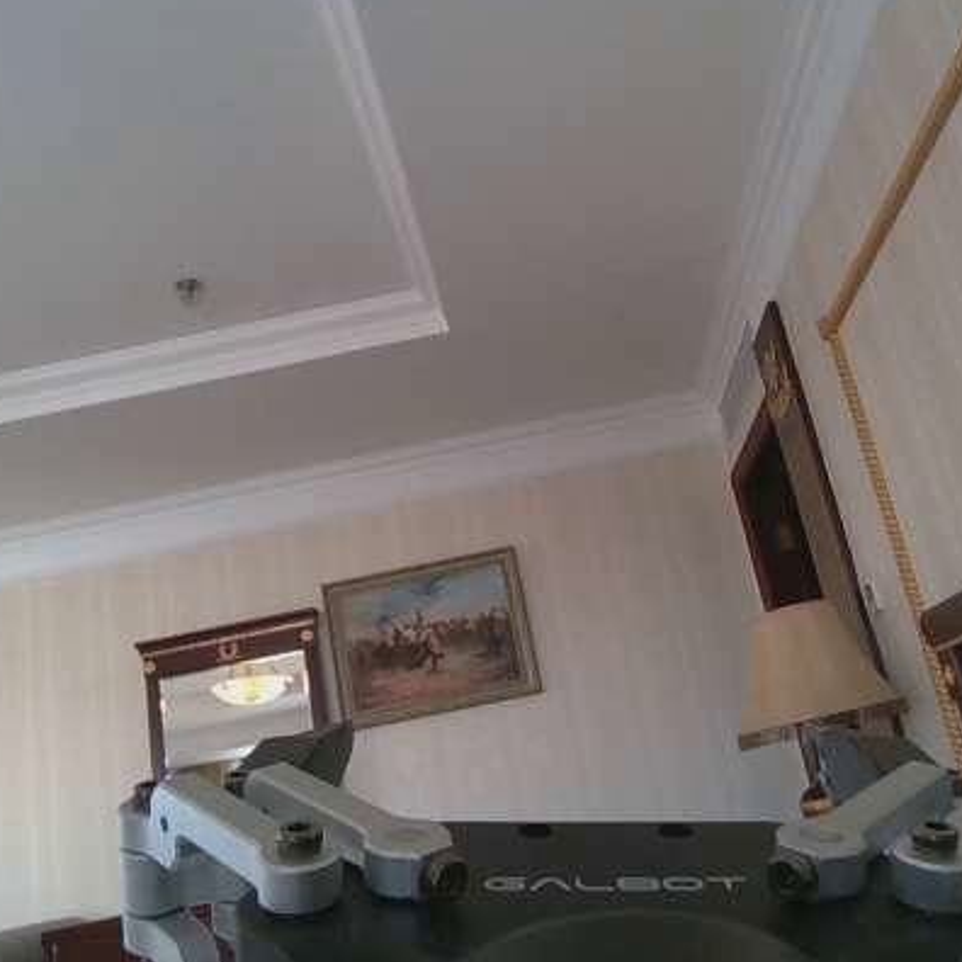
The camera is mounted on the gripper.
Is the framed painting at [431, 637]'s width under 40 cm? No
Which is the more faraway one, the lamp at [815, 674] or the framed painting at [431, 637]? The framed painting
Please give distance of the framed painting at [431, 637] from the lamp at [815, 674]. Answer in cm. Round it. Approx. 184 cm
